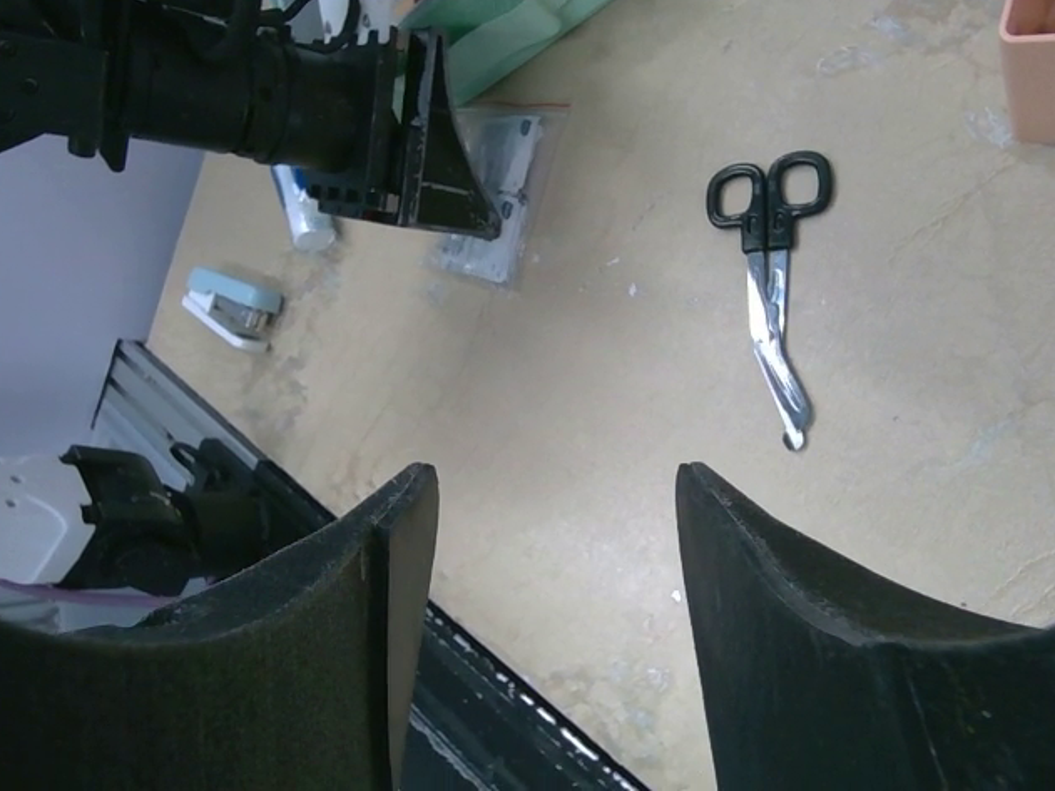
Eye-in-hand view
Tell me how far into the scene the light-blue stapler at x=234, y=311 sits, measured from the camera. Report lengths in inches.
Maybe 23 inches.
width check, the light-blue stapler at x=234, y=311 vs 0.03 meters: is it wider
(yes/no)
Yes
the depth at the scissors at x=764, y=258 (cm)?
I'd estimate 36 centimeters.
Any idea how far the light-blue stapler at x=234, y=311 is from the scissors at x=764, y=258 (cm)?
42 centimeters or so.
